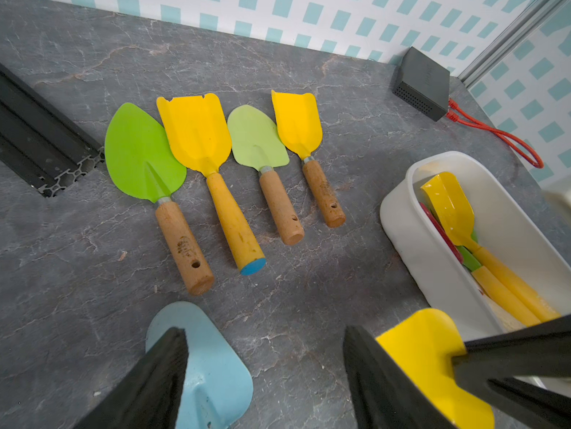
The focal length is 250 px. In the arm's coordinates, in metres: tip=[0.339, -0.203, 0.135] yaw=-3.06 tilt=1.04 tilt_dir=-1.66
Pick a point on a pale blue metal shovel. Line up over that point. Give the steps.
Pale blue metal shovel: pixel (218, 385)
Going straight down, the gripper lands at: (220, 351)
Gap right in the image: about 0.001 m
Gap up in the image: about -0.020 m
Image right, in the arm's axes = (cos(yaw), sin(yaw)) = (cos(-3.06), sin(-3.06)) = (-0.997, -0.082)
Image up, in the arm's axes = (-sin(yaw), cos(yaw)) = (0.082, -0.997)
Move = gap right * image right + gap up * image up = 0.001 * (-0.997, -0.082) + (-0.020) * (0.082, -0.997) = (-0.003, 0.020) m
New position = tip + move = (0.339, -0.203) + (-0.003, 0.020) = (0.336, -0.183) m
Length of the move = sqrt((-0.003)^2 + 0.020^2) = 0.02022 m
Lined up already (within 0.02 m)? 0.02022 >= 0.02, so no
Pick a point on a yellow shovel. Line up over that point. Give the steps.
Yellow shovel: pixel (191, 115)
Going straight down, the gripper lands at: (220, 351)
Gap right in the image: about -0.054 m
Gap up in the image: about 0.220 m
Image right, in the arm's axes = (cos(yaw), sin(yaw)) = (cos(-3.06), sin(-3.06)) = (-0.997, -0.082)
Image up, in the arm's axes = (-sin(yaw), cos(yaw)) = (0.082, -0.997)
Move = gap right * image right + gap up * image up = -0.054 * (-0.997, -0.082) + 0.220 * (0.082, -0.997) = (0.072, -0.215) m
New position = tip + move = (0.339, -0.203) + (0.072, -0.215) = (0.411, -0.418) m
Length of the move = sqrt(0.072^2 + (-0.215)^2) = 0.227 m
Lined up already (within 0.02 m)? 0.227 >= 0.02, so no
